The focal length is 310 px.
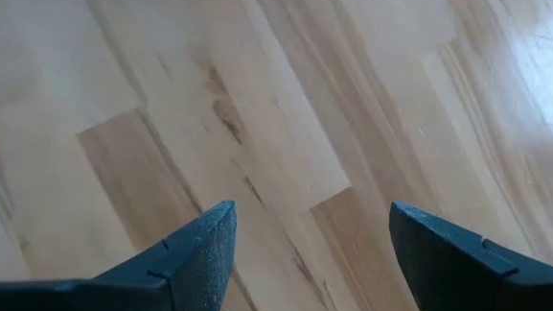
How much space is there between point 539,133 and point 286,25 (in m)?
0.206

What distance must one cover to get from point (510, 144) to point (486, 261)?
20.7 centimetres

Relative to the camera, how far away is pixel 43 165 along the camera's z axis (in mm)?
174

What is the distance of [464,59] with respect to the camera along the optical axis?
0.222 meters

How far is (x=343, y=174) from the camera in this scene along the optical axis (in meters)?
0.200

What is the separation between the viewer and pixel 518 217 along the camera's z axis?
0.713 feet

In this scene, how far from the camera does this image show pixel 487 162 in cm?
21.7

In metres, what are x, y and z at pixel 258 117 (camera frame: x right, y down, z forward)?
(-0.011, -0.024, 0.195)

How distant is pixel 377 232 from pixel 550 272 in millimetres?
145

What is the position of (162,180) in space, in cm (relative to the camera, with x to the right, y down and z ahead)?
(-6.6, 1.5, 18.3)

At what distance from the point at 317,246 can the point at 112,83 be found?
15.6 cm

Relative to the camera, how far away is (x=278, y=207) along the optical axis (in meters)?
0.192

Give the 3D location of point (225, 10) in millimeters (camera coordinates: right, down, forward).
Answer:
(-32, -92, 198)

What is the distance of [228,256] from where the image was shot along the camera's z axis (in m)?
0.096

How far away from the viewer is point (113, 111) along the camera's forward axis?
18.2 centimetres

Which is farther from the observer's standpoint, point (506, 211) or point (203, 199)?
point (506, 211)

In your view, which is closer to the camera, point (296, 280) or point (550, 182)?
point (296, 280)

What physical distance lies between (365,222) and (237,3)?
0.535 feet

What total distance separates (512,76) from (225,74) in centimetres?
21.3

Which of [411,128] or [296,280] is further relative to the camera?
[411,128]

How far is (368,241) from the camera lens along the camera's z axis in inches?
7.81
